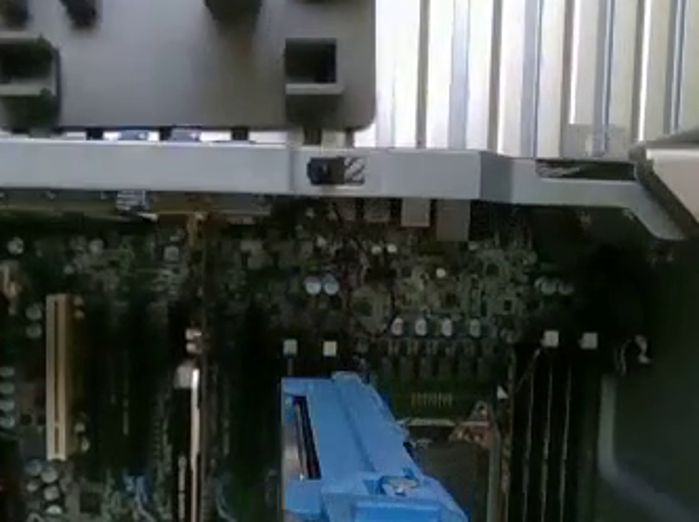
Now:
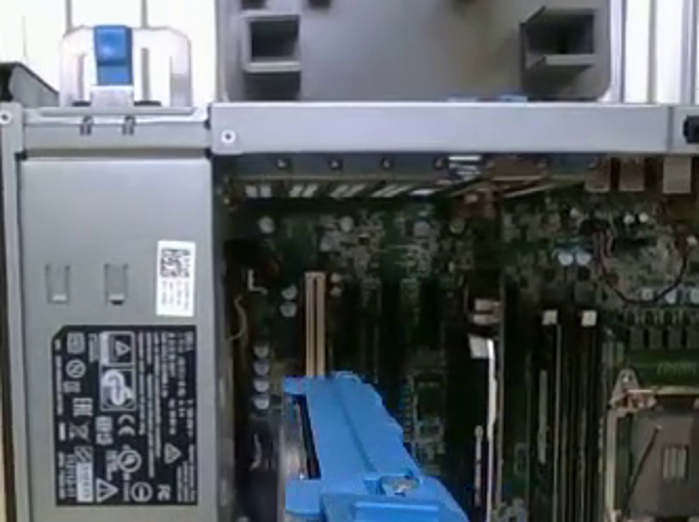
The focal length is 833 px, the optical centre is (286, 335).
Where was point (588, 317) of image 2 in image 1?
[329, 347]
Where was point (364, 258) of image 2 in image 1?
[113, 282]
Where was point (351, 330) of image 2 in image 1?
[98, 352]
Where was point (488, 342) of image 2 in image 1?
[193, 373]
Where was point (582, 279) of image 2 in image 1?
[334, 308]
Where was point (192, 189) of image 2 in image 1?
out of view
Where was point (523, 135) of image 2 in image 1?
[142, 173]
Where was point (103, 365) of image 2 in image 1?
out of view
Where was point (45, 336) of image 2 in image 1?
out of view
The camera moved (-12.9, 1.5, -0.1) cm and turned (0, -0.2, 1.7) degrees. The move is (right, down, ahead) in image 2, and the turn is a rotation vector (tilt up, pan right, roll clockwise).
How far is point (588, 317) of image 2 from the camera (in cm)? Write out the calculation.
Match in image 1: (329, 347)
Lens distortion: small
With the camera's turn undone = (329, 347) rotated by (0, 0.2, -1.7) degrees = (332, 346)
Parallax in x = 332 - 588 = -256 px
Pixels from centre = 332 - 286 = 46 px
Depth = (focal length * move right - pixels from centre * move ahead) / parallax = (833 * (-12.9) - 46 * (-0.1)) / (-256) = (-10745.7 - (-4.6)) / (-256) = -10741.1 / (-256) = 42.0 cm
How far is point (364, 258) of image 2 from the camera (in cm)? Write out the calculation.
Match in image 1: (113, 282)
Lens distortion: small
With the camera's turn undone = (113, 282) rotated by (0, 0.2, -1.7) degrees = (115, 287)
Parallax in x = 115 - 364 = -249 px
Pixels from centre = 115 - 286 = -171 px
Depth = (focal length * move right - pixels from centre * move ahead) / parallax = (833 * (-12.9) - (-171) * (-0.1)) / (-249) = (-10745.7 - 17.1) / (-249) = -10762.8 / (-249) = 43.2 cm
